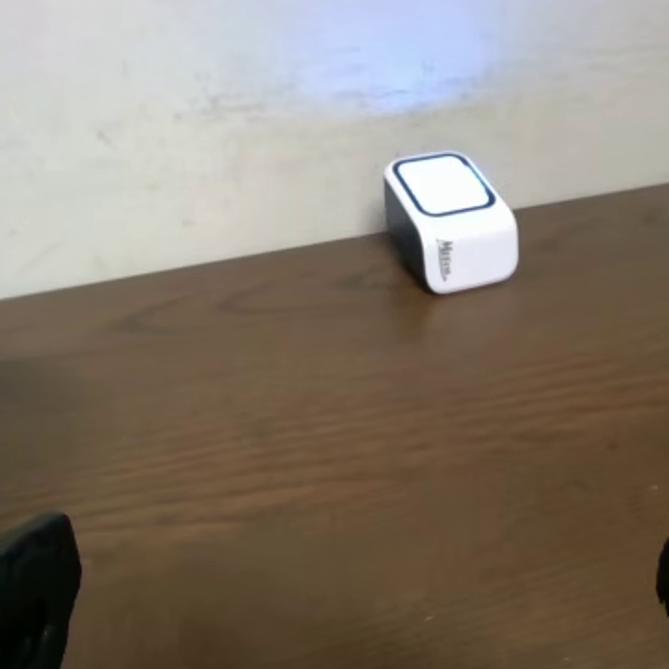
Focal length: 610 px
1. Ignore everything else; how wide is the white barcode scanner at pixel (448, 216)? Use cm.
My estimate is 10.6 centimetres.
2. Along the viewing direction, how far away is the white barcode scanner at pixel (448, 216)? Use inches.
The camera is 19.6 inches from the white barcode scanner at pixel (448, 216).
